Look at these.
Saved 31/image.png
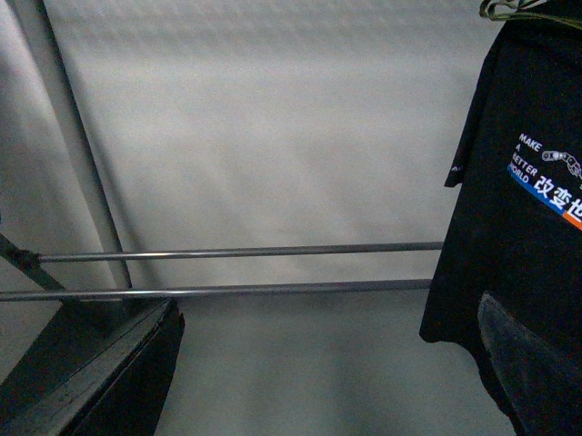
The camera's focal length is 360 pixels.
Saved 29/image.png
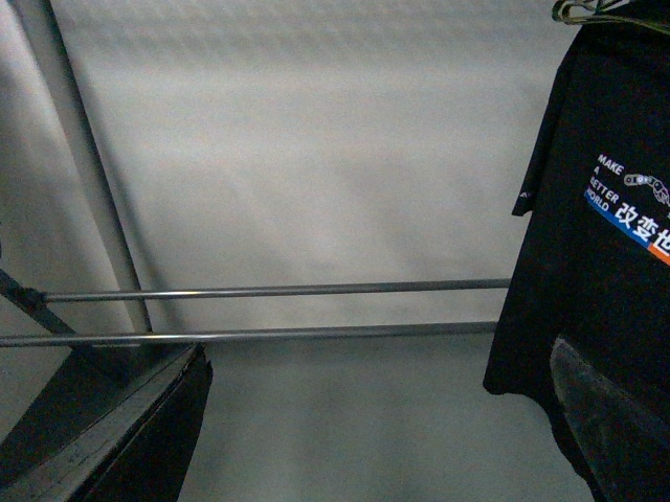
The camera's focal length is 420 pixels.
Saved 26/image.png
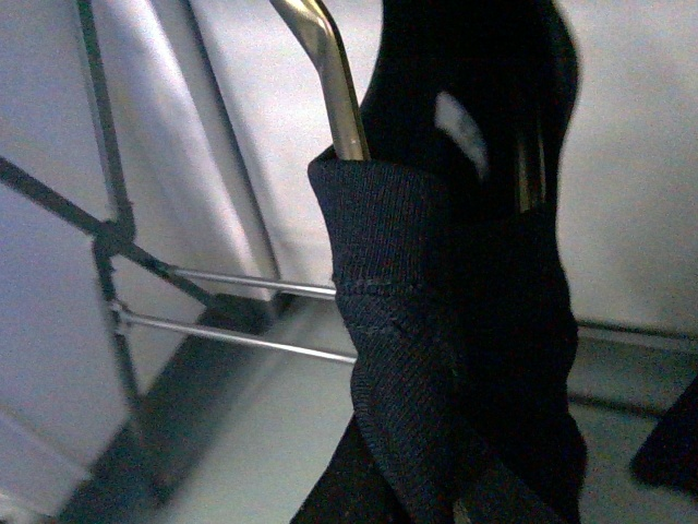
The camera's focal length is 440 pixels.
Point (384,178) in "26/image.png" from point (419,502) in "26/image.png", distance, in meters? Roughly 0.052 m.
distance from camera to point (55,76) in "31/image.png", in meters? Roughly 1.081 m.
